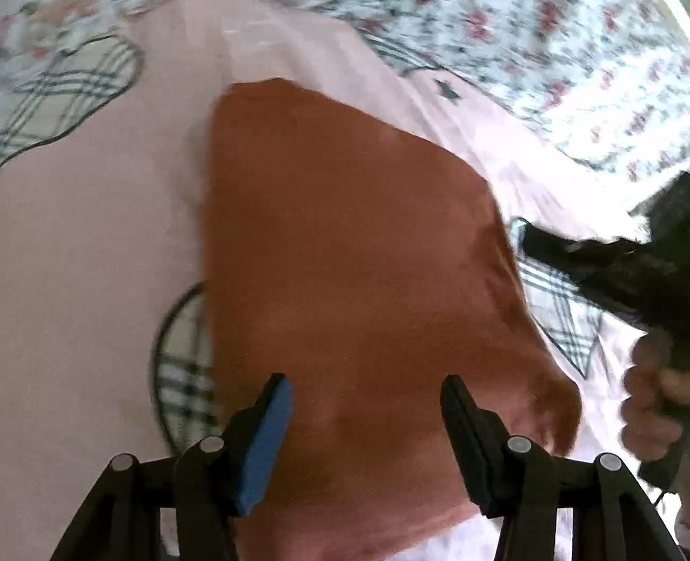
Farther one, pixel (346, 533) or pixel (184, 325)? Reply in plain English. Pixel (184, 325) is further.
In this picture, how far from the camera is pixel (202, 293)? Reply in plain English. It's 18.7 cm away.
How much farther off is pixel (612, 161) than pixel (137, 470)? Reply in plain English. Pixel (612, 161) is farther by 38.6 cm.
What's the straight distance from pixel (612, 161) over to pixel (137, 470)? Reply in plain English. approx 75.1 cm
